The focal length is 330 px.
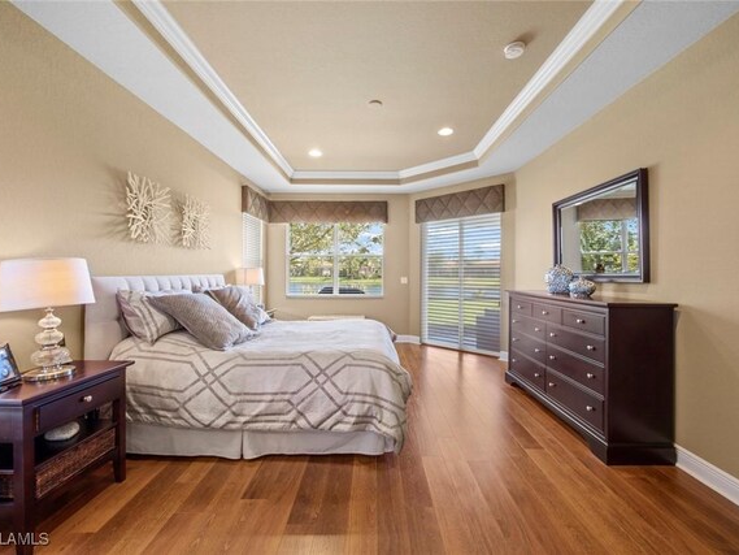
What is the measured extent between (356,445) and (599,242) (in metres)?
2.55

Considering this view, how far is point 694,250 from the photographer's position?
6.50 feet

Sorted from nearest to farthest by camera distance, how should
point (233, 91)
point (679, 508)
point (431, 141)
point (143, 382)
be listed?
point (679, 508) < point (143, 382) < point (233, 91) < point (431, 141)

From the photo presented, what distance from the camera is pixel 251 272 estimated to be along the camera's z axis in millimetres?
4224

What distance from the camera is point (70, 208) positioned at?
2.11 metres

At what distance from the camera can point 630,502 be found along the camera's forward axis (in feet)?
5.60

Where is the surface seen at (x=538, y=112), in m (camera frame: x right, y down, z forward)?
(1.45, -1.42, 2.81)

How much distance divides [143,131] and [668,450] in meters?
4.39

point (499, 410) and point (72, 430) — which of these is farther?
point (499, 410)

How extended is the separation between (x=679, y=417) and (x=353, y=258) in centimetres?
438

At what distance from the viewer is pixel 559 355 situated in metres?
2.62

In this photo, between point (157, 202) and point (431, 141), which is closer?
point (157, 202)

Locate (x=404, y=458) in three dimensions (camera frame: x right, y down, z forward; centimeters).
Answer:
(23, 117, 213)

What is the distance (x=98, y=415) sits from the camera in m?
1.96

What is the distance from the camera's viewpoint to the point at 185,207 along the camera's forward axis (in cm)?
323

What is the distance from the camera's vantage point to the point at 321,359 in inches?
84.1

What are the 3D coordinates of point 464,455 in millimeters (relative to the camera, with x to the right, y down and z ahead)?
(626, 1170, 2163)

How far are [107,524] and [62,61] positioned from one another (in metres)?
2.58

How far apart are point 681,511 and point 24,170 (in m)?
3.86

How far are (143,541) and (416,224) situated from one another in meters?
4.78

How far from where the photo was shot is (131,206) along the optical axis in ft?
8.46

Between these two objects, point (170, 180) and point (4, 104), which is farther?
point (170, 180)

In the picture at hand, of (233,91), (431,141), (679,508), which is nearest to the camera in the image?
(679,508)
